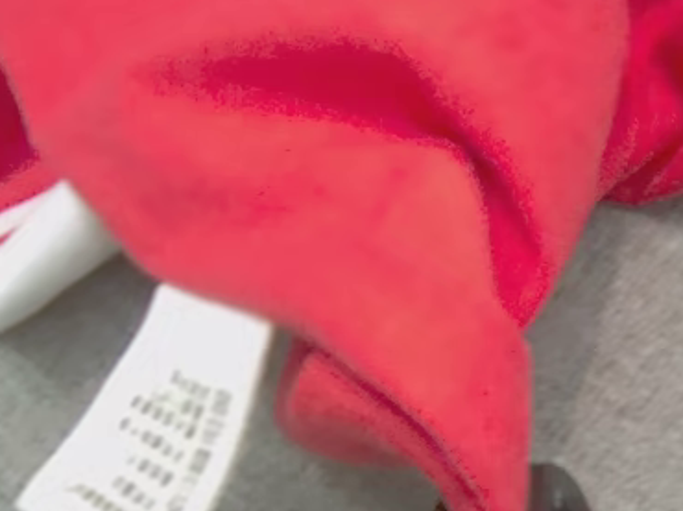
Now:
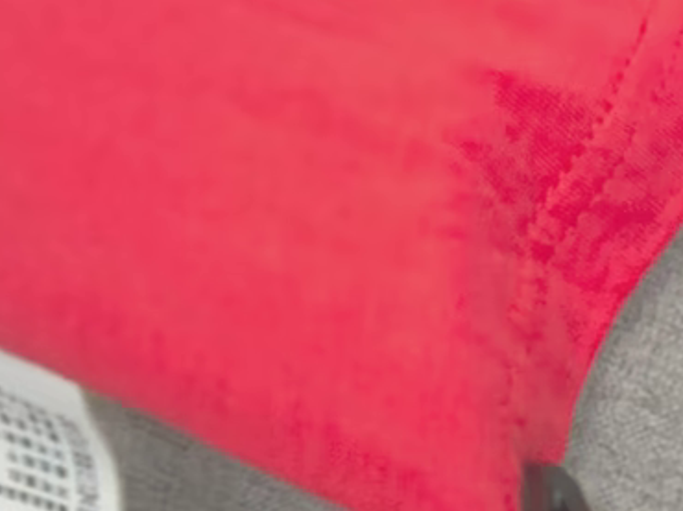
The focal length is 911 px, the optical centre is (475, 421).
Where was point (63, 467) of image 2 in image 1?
moved
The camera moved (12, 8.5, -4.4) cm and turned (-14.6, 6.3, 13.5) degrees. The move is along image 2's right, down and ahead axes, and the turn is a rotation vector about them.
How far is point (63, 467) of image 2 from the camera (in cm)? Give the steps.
Match in image 1: it moved, so can't triangulate
Estimated depth ≈ 10.8 cm
